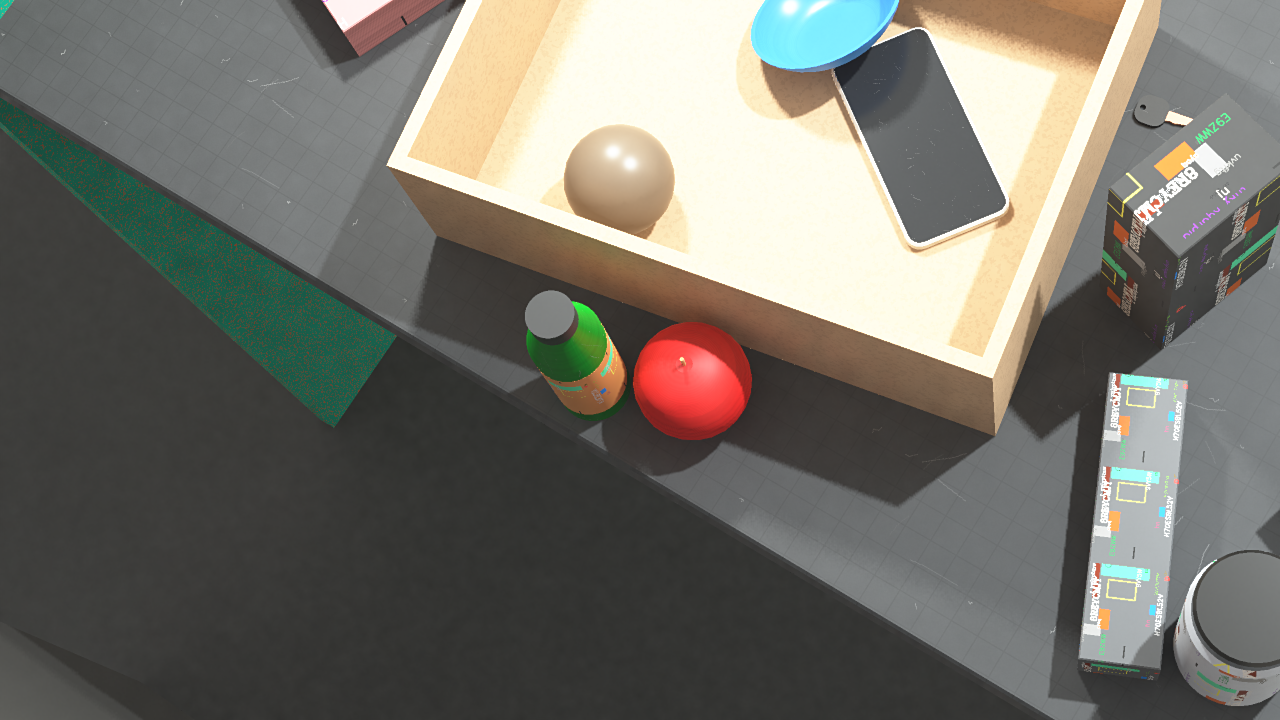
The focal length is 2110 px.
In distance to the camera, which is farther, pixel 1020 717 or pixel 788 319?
pixel 1020 717

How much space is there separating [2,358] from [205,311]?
1.875ft

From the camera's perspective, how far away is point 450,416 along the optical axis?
7.757 ft

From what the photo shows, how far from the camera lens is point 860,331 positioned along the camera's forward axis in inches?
48.59

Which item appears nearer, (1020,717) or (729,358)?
(729,358)

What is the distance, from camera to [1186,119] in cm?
136.5

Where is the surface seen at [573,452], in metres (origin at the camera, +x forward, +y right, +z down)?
(2.326, -0.073, 0.102)

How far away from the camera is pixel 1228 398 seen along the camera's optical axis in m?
1.31

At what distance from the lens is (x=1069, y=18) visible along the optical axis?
4.595 ft

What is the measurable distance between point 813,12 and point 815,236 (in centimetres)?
16.2

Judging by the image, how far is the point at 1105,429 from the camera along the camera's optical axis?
50.16 inches

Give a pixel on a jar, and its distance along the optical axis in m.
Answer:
(1232, 629), 1.143 m

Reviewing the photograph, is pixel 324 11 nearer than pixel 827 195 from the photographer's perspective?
No

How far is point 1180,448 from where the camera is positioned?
1263 millimetres

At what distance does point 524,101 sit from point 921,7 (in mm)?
277

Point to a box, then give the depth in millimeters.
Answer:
(1192,221), 1175 millimeters

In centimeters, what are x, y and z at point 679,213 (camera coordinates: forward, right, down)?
(140.5, 2.6, -9.7)

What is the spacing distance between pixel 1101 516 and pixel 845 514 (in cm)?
16.1

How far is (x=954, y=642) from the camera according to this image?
4.226 ft
